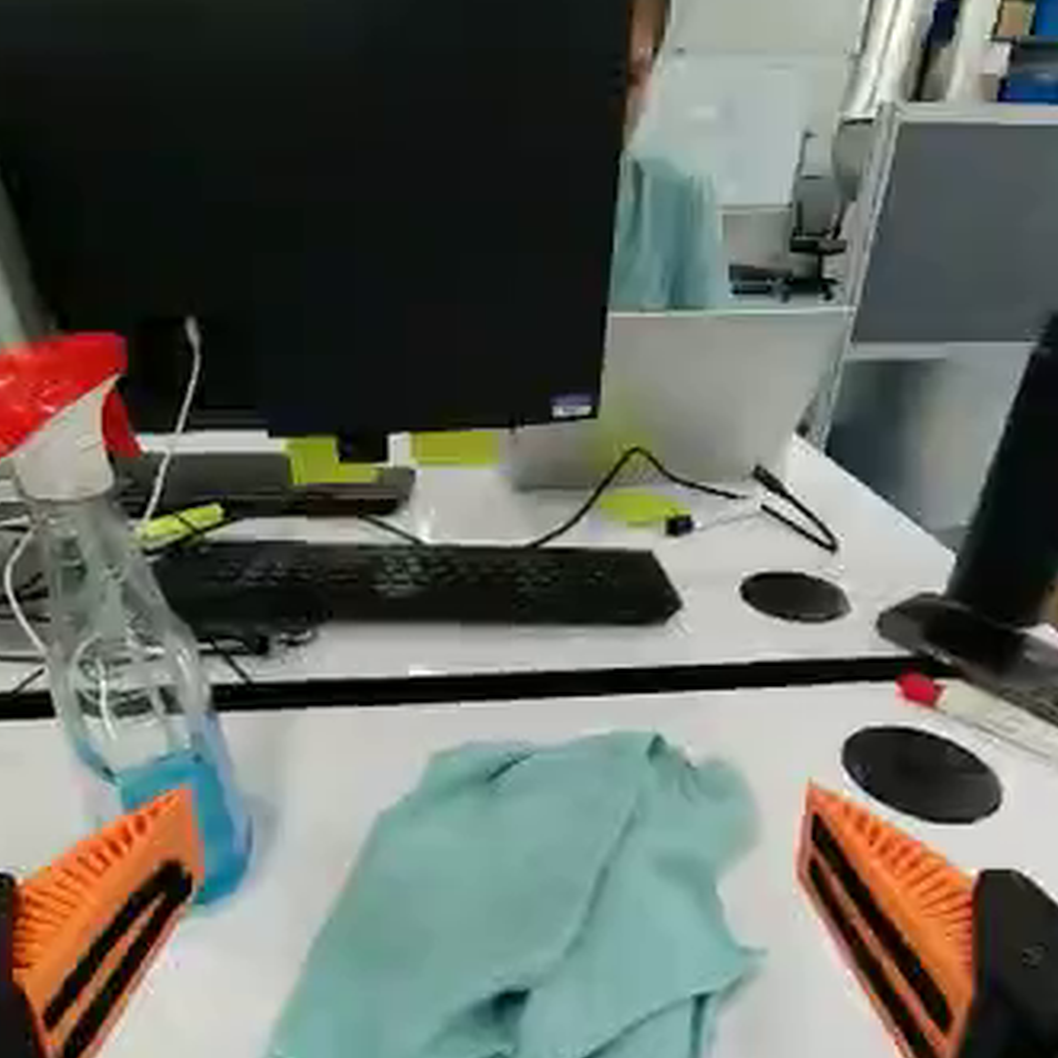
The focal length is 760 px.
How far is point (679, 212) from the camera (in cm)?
106.3
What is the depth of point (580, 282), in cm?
57.2
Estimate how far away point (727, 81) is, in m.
4.48
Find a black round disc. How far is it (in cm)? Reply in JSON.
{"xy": [918, 771], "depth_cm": 47.5}
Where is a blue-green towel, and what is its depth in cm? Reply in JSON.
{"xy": [519, 963], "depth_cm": 32.4}
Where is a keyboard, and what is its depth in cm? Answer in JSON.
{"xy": [215, 580], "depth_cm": 61.6}
